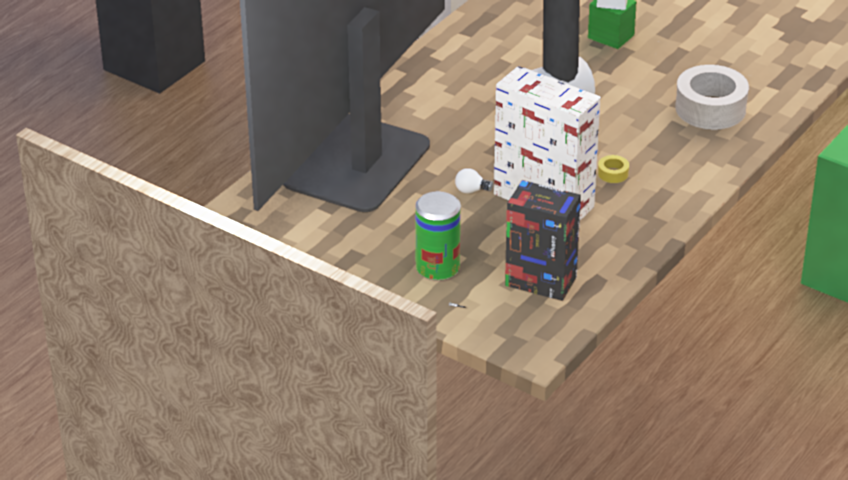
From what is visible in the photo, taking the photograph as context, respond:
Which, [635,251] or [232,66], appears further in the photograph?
[232,66]

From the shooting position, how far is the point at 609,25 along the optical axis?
368.0 centimetres

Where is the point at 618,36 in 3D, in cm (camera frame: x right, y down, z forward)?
(33.1, -34.6, 368.0)

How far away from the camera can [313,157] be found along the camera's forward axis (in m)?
3.440

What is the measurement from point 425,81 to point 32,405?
1203 mm

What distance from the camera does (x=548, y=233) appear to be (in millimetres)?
3108

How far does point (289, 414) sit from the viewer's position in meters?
2.895

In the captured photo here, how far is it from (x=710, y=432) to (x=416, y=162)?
1111 mm

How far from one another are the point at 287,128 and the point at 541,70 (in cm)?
47.4

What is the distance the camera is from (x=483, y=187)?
336.1cm

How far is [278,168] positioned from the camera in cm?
317.4

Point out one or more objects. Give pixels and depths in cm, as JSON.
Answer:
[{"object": "can", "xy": [437, 235], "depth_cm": 315.5}]

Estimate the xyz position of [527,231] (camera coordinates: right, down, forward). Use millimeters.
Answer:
(149, -12, 3122)

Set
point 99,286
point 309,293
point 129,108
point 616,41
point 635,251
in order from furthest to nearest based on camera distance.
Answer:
point 129,108, point 616,41, point 635,251, point 99,286, point 309,293

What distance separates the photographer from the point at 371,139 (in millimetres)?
3388

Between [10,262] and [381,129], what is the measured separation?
1.522 metres

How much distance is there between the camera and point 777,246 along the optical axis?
15.435ft

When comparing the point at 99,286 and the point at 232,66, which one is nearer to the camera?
the point at 99,286
